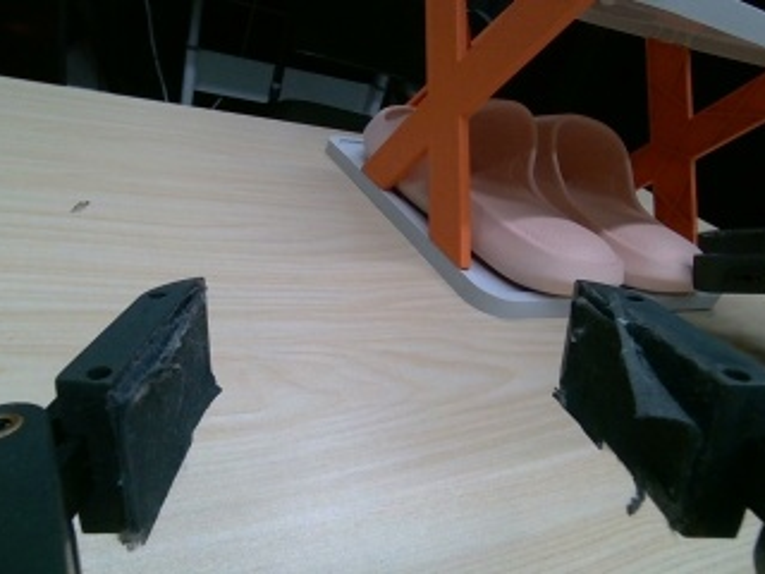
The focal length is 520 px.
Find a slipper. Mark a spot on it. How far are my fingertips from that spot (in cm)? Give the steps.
Where the fingertips would meet: at (388, 321), depth ≈ 11.4 cm
Slipper: at (582, 161), depth ≈ 38.8 cm
Forward = object depth - fingertip depth = 38.8 - 11.4 = 27.4 cm
Right of the fingertips ≈ 16.9 cm
Down from the fingertips ≈ -10.2 cm
Distance = sqrt(forward^2 + right^2 + down^2) = sqrt(27.4^2 + 16.9^2 + (-10.2)^2) = 33.8 cm
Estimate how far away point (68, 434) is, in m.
0.067
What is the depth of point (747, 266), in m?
0.305
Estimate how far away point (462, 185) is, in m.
0.305
